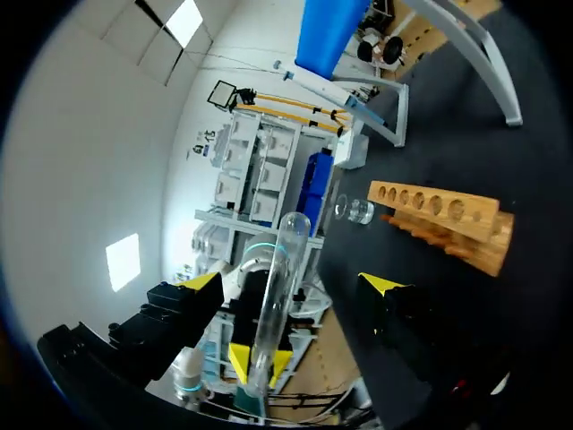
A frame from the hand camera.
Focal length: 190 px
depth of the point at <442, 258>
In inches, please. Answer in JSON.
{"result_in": 7.8}
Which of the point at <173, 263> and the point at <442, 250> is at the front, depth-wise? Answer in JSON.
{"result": "point at <442, 250>"}
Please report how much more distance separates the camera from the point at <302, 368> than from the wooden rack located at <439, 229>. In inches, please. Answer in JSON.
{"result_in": 78.8}
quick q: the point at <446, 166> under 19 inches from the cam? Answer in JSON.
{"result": true}
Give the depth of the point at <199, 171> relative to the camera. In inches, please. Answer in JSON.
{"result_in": 90.8}
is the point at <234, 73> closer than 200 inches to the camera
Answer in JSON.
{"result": true}
